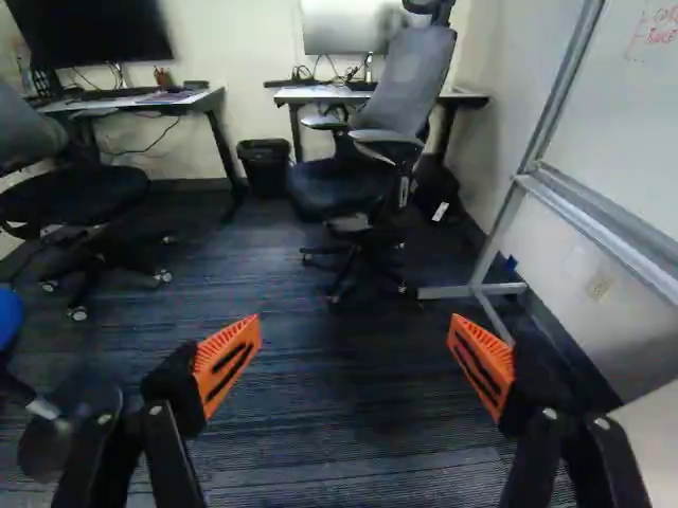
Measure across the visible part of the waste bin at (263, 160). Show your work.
Actual span ≈ 42.0 cm
Endpoints: (263, 140), (263, 197)
Span in pixels = 197 - 140 = 57 px
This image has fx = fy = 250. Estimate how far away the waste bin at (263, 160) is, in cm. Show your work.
Depth = focal length * actual span / span in pixels = 250 * 42.0 / 57 = 184.2 cm
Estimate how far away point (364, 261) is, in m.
1.46
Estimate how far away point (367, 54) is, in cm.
156.9
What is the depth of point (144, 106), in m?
1.27
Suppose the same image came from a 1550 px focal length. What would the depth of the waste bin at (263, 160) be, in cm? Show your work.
Depth = focal length * actual span / span in pixels = 1550 * 42.0 / 57 = 1142.1 cm
